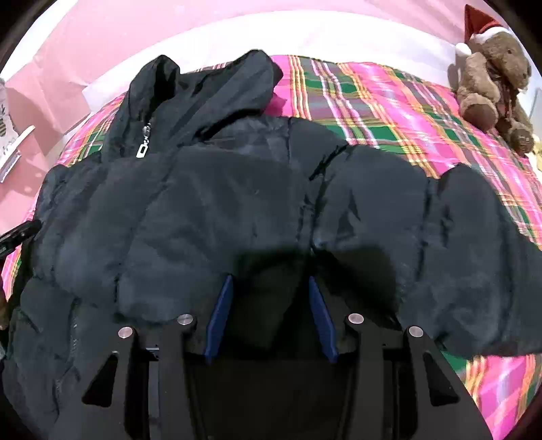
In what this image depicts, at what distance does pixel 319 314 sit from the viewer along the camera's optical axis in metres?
0.087

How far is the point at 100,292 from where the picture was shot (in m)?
0.105

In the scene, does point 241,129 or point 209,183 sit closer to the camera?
point 209,183

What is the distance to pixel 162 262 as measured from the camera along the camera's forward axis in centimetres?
11.2

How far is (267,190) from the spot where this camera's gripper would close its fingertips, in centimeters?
6.3

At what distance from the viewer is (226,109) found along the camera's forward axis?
190mm

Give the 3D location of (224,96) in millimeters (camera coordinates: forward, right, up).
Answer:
(194, -50, 144)

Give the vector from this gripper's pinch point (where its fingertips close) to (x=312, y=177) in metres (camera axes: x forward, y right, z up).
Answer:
(0.022, 0.031, 0.074)

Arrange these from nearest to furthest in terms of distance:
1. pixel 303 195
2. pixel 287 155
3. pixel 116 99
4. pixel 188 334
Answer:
pixel 188 334
pixel 303 195
pixel 287 155
pixel 116 99

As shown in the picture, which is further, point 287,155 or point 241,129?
point 241,129

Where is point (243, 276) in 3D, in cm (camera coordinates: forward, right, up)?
(10.9, -1.4, -2.6)

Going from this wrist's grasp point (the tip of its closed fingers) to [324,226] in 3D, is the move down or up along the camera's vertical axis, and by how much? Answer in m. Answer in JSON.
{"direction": "up", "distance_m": 0.037}

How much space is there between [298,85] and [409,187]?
324 mm

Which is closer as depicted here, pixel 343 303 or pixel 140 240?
pixel 343 303

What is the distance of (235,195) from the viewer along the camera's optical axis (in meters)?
0.136

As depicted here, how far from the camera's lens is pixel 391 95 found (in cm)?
31.6

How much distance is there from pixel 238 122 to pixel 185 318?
185 mm

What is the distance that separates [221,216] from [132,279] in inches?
2.77

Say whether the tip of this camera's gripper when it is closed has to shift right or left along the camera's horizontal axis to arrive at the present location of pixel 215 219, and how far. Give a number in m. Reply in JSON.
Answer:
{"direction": "left", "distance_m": 0.034}

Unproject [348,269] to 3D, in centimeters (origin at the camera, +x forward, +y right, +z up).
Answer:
(10.4, 4.2, -2.2)

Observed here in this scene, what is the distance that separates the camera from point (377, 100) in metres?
0.301

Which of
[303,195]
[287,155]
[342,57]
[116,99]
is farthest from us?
[116,99]

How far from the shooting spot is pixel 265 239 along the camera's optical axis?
0.120 m

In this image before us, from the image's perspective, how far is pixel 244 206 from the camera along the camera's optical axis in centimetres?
13.2

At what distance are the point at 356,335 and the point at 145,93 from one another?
386 mm

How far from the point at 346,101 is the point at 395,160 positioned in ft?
0.711

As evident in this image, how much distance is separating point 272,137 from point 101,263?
0.175 m
